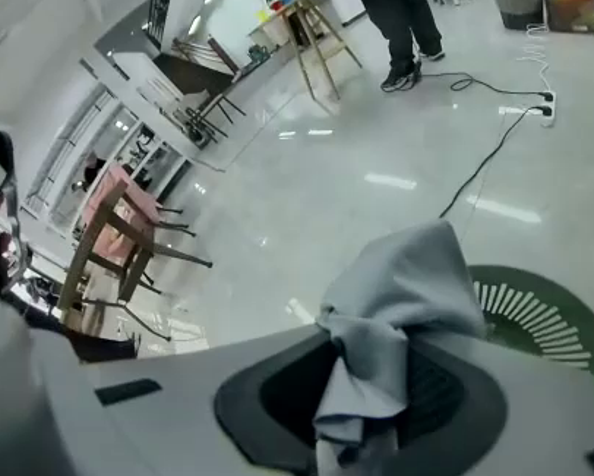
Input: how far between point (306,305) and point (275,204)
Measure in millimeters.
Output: I get 596 millimeters.
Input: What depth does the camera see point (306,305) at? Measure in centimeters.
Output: I'd say 80.7 centimeters.
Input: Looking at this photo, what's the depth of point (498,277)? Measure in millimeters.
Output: It's about 242 millimeters away.
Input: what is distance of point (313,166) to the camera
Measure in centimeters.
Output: I'd estimate 113.4 centimeters.
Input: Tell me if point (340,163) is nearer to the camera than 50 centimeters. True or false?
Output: false
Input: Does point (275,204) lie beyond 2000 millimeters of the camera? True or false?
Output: false
